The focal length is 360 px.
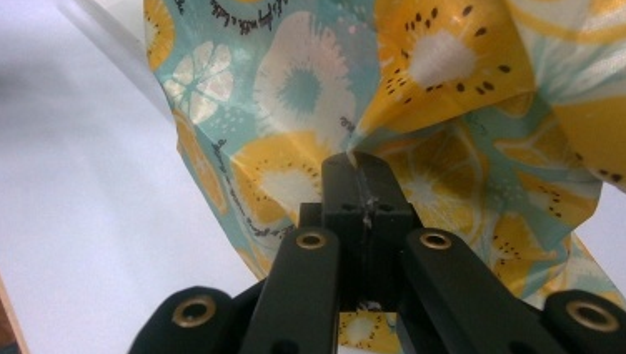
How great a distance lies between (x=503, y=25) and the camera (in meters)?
0.069

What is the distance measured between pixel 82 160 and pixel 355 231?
297 mm

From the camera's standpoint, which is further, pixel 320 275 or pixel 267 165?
pixel 267 165

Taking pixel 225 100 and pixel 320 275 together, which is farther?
pixel 225 100

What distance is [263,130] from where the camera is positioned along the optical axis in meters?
0.143

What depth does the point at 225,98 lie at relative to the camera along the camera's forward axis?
155 millimetres

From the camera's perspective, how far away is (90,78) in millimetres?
359

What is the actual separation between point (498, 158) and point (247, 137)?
0.296 ft

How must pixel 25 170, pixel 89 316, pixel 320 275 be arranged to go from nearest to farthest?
1. pixel 320 275
2. pixel 89 316
3. pixel 25 170

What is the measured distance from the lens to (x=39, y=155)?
303 mm

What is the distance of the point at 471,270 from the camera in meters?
0.065

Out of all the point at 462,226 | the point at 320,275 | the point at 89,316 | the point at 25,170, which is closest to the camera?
the point at 320,275

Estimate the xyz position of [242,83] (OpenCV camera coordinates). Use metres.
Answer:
(-0.030, -0.039, 0.151)

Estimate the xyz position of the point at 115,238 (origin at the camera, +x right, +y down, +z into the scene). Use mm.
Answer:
(-140, 44, 258)

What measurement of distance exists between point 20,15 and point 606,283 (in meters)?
0.618

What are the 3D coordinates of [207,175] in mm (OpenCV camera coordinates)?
(-50, -1, 173)

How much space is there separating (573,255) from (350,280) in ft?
0.665

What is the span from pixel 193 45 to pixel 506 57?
0.135 m

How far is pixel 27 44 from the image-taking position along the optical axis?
39.3 centimetres

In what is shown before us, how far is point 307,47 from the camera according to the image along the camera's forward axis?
0.118 metres

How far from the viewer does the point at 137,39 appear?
0.392 meters

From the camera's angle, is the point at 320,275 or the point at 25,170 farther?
the point at 25,170

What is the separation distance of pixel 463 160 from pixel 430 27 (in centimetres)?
4.7
